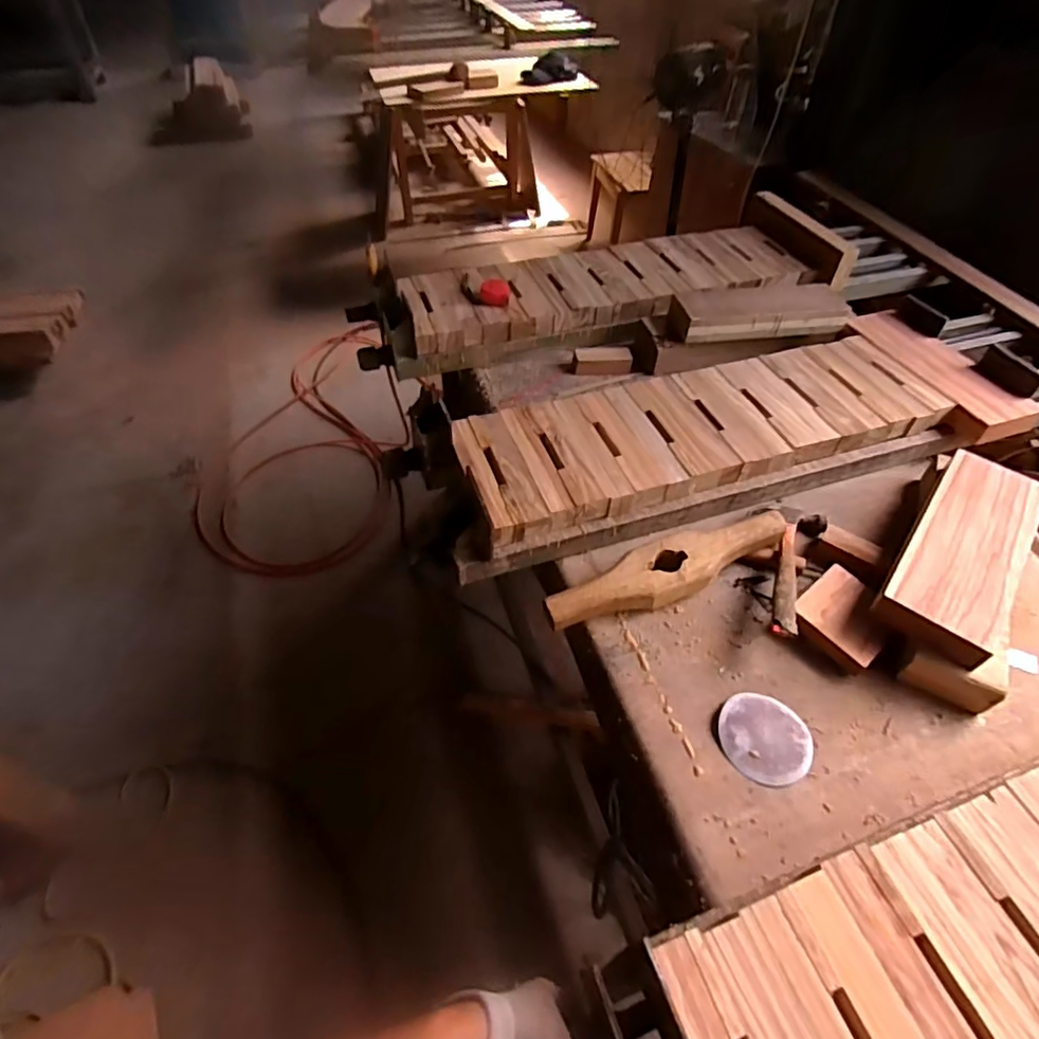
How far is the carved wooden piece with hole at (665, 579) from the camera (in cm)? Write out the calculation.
Edge pixels: (549, 617), (785, 523)
True span ≈ 38.4 cm
Span in the image = √((785 − 549)² + (617 − 523)²) = 254 px
Focal length ≈ 590 px
Depth = focal length × true span ÷ span in the image = 590 × 38.4 ÷ 254 = 89.2 cm
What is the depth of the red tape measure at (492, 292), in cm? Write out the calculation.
Edge pixels: (478, 292), (510, 292)
True span ≈ 6.9 cm
Span in the image = 510 − 478 = 32 px
Depth = focal length × true span ÷ span in the image = 590 × 6.9 ÷ 32 = 127.2 cm
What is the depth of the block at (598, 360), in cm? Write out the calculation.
Edge pixels: (572, 361), (633, 360)
True span ≈ 13.1 cm
Span in the image = √((633 − 572)² + (361 − 360)²) = 61 px
Depth = focal length × true span ÷ span in the image = 590 × 13.1 ÷ 61 = 126.7 cm
